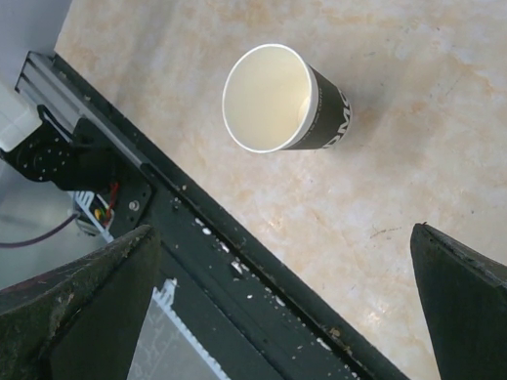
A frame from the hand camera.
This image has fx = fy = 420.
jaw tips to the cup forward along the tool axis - 0.243 m.
